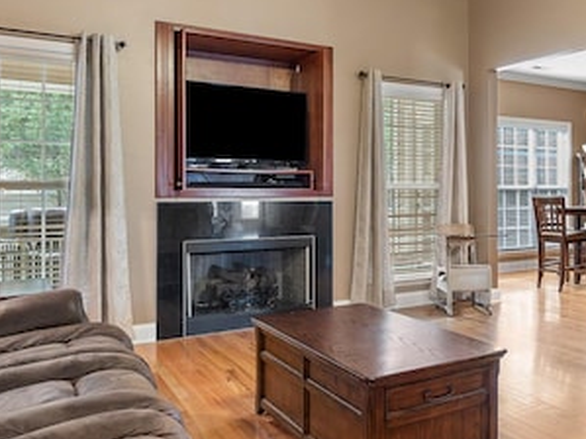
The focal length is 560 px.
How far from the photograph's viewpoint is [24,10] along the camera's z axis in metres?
4.39

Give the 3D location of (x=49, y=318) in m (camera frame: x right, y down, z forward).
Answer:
(-1.09, 0.45, 2.93)

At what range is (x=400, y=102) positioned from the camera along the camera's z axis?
18.5 ft

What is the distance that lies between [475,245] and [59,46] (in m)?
4.17

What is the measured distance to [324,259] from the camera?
527cm

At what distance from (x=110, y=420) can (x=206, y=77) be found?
3.88 meters

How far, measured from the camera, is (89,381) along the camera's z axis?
223cm

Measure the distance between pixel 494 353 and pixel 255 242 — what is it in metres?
3.03

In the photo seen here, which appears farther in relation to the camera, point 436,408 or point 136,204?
point 136,204

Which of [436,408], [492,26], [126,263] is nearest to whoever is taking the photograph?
[436,408]

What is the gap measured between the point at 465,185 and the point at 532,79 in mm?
3766

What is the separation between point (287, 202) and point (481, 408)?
122 inches

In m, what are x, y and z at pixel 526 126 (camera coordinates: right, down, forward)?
(3.74, -1.49, 8.38)

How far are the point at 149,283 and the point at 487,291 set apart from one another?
3.02m

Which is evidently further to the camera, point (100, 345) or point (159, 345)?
point (159, 345)

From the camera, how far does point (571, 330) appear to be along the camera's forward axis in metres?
4.47

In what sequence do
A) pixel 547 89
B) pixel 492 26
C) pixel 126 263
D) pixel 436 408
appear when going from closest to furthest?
pixel 436 408 < pixel 126 263 < pixel 492 26 < pixel 547 89

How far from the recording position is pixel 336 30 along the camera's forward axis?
207 inches

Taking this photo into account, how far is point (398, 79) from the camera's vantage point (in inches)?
218

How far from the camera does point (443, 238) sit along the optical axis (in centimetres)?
549

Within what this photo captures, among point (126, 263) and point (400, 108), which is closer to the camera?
point (126, 263)

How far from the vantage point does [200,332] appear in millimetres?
4933

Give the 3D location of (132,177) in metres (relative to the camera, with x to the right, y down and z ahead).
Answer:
(-1.20, -0.35, 4.70)
